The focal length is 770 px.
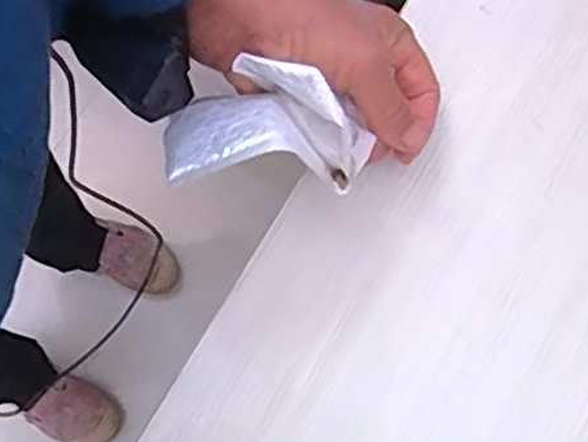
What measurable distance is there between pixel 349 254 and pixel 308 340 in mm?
46

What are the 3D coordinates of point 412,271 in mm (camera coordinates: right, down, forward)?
(58, 24, 387)

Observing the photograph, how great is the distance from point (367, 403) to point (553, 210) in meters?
0.14

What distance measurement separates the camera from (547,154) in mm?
403

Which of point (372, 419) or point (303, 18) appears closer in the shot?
point (303, 18)

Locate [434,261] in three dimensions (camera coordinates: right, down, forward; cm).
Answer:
(6.9, 1.9, 38.9)

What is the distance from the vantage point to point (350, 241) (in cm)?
38.6

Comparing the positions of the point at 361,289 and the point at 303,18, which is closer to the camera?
the point at 303,18

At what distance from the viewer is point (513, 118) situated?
15.95 inches

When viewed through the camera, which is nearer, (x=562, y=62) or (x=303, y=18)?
(x=303, y=18)

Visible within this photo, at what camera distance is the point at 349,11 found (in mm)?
352

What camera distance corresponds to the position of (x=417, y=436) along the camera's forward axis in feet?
1.25

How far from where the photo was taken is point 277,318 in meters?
0.39

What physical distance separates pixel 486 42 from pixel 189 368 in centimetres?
23.1

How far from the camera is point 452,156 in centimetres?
39.9

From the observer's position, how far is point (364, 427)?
381mm

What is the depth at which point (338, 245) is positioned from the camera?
0.39m

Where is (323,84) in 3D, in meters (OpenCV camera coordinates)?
(0.013, -0.060, 0.331)

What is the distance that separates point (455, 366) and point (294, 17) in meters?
0.18

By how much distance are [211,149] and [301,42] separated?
0.06 metres

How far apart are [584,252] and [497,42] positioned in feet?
0.39
